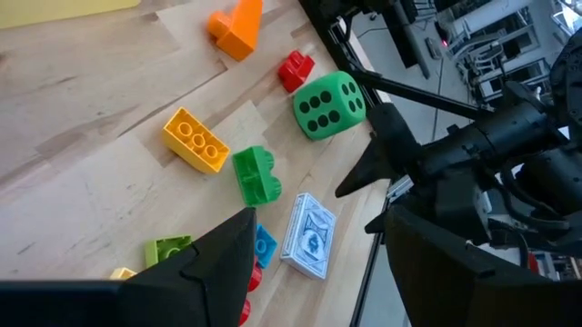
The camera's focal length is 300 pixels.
If a reach ended at the green dotted die at 329,105 instead of the yellow block at 195,141, which way must the arm go to fix it, right or left?

left

With view-space z negative in front of the camera, would the yellow block at 195,141 or the red block at 296,69 have a z of greater magnitude? Answer the yellow block at 195,141 or the red block at 296,69.

the red block

Sweeping right in the camera image, does the gripper travel toward or away from the orange wedge at 235,22?

away from

If I drag the yellow block at 195,141 straight toward the green dotted die at 329,105, which way does it move in the image, right or left?

right

